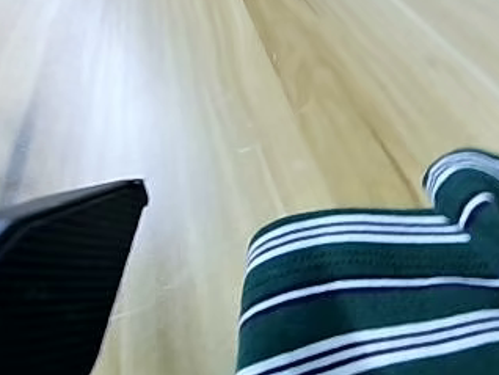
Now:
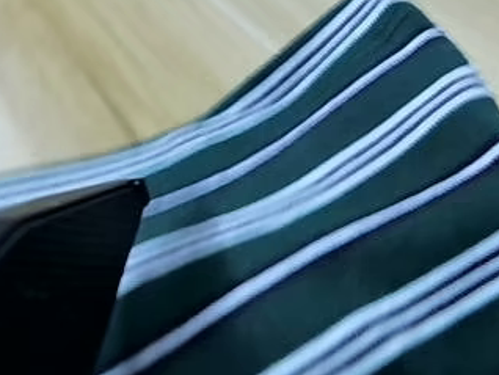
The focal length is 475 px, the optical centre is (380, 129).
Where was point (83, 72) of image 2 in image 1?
[366, 126]
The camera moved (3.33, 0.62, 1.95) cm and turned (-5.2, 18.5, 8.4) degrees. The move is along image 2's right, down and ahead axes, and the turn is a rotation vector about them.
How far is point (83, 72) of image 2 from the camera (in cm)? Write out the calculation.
In image 1: (366, 126)
Lens distortion: small
With the camera's turn undone = (366, 126) rotated by (5.2, -18.5, -8.4) degrees = (202, 95)
Parallax in x = 202 - 83 = 119 px
Pixels from centre = 202 - 380 = -178 px
Depth = (focal length · move right - pixels from centre · move ahead) / parallax = (475 · 3.33 - (-178) · 1.95) / 119 = (1581.75 - (-347.1)) / 119 = 1928.85 / 119 = 16.2 cm
